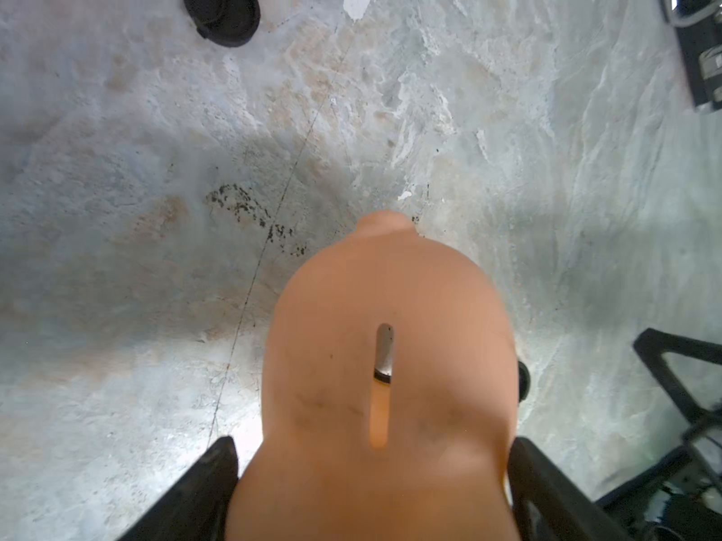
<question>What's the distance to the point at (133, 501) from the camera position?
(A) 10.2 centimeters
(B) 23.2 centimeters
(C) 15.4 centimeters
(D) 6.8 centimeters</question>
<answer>C</answer>
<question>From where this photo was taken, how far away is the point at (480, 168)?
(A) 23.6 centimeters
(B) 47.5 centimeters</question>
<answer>A</answer>
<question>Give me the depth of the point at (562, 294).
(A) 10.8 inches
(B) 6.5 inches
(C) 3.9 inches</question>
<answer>A</answer>
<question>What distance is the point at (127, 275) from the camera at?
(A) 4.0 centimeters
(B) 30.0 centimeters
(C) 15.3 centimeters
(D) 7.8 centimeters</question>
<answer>C</answer>
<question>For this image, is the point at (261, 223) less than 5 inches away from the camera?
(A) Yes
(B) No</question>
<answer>B</answer>
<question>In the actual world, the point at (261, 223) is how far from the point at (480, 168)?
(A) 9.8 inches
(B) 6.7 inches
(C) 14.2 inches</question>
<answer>B</answer>
